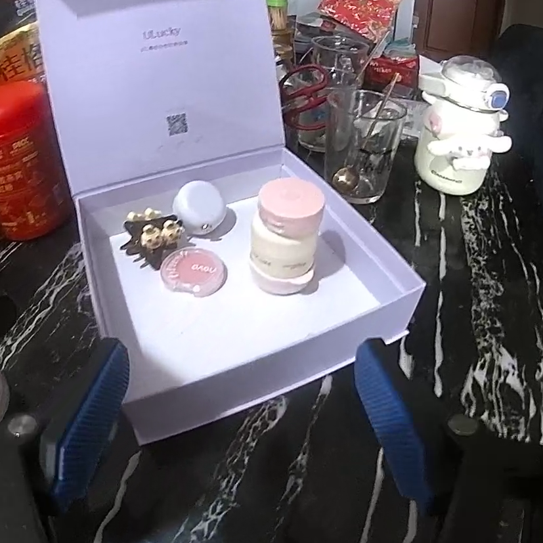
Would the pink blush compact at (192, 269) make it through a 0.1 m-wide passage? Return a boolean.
True
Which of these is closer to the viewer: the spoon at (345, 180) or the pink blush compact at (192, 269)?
pink blush compact
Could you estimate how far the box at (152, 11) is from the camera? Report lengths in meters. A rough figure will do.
0.33
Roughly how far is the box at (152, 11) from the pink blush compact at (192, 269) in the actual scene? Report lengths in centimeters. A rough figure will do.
24
